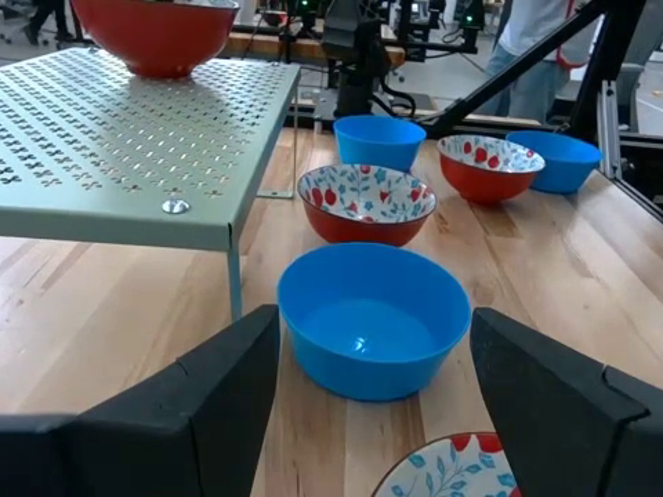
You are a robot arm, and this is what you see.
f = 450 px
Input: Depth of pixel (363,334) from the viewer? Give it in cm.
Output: 31 cm
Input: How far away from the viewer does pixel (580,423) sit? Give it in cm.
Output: 7 cm
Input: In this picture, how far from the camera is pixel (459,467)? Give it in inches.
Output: 8 in
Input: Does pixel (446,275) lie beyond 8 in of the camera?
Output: Yes
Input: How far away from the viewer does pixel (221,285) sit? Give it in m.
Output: 0.36 m
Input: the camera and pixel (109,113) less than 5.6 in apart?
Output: No
